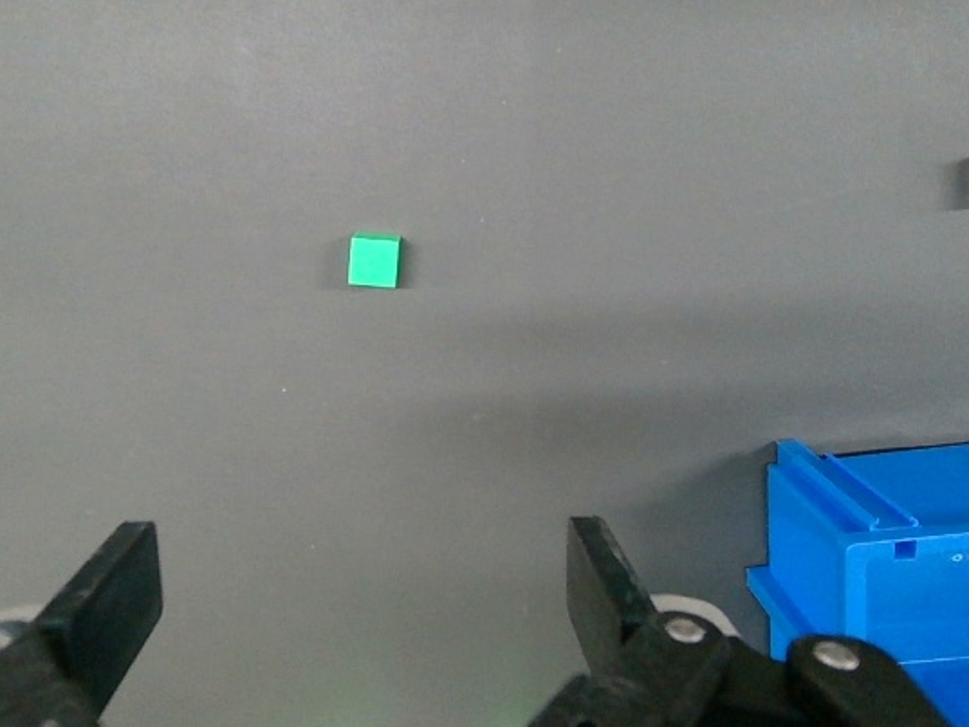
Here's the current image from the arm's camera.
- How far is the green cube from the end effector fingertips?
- 38.8 cm
